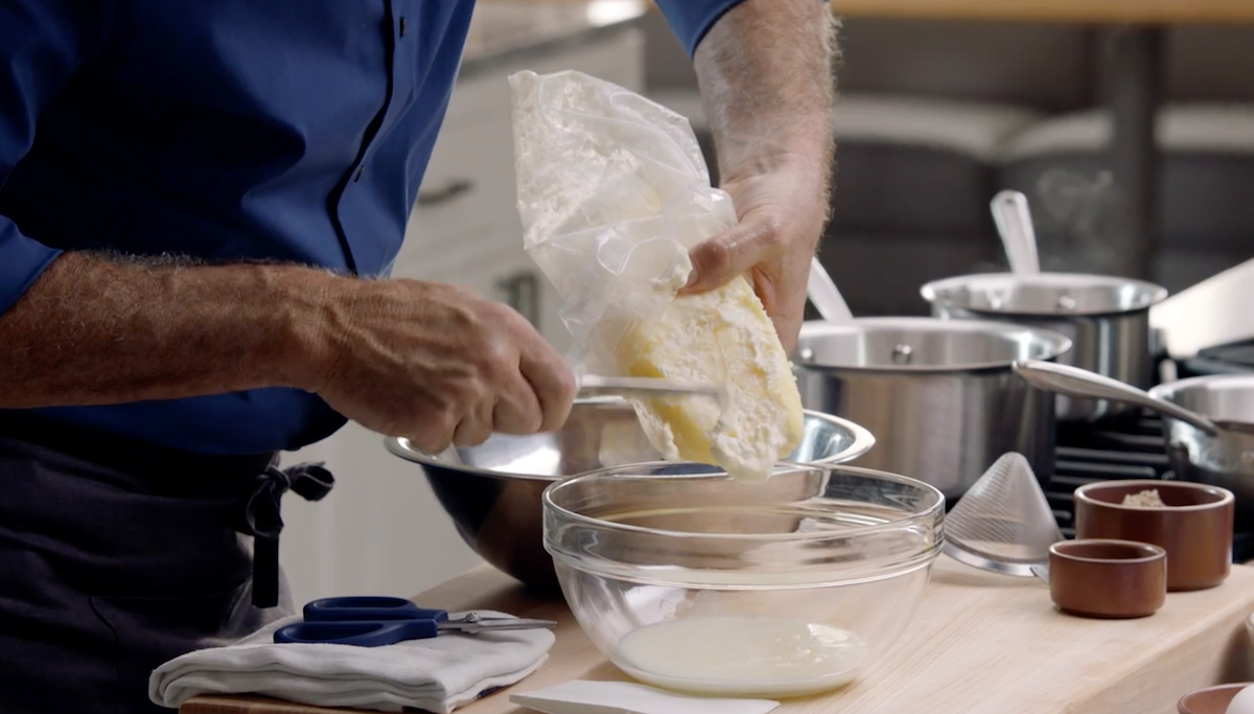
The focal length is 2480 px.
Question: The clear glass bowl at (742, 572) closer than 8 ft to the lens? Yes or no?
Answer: Yes

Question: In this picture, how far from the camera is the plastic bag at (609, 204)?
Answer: About 5.3 ft

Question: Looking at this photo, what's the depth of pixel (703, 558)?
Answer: About 4.9 ft

